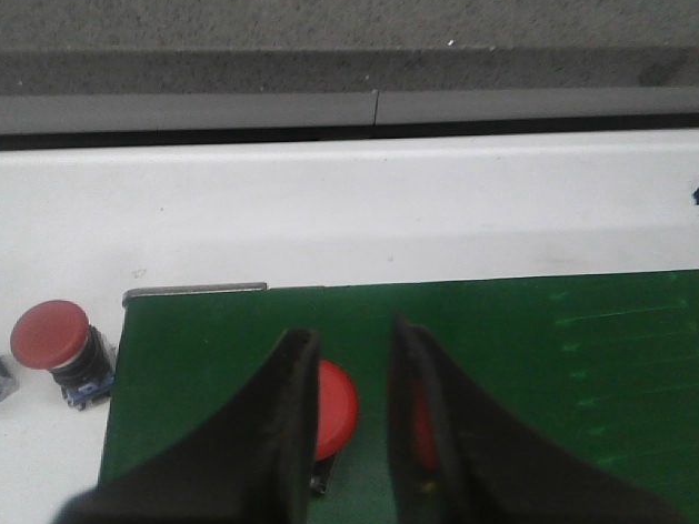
From the lens, the red-capped button at (335, 407) is about 10.1 in away.
The red-capped button at (335, 407) and the point at (140, 395) are 4.0 in apart.
The point at (276, 364) appears at a camera distance of 3.9 in.
In camera coordinates, the point at (322, 305) has a depth of 12.1 in.
From the viewpoint of this photo, the point at (606, 127) is 18.9 in away.
